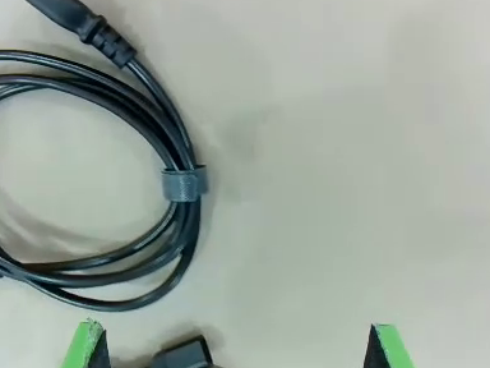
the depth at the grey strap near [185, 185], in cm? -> 21.2 cm
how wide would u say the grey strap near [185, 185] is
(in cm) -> 1.4 cm
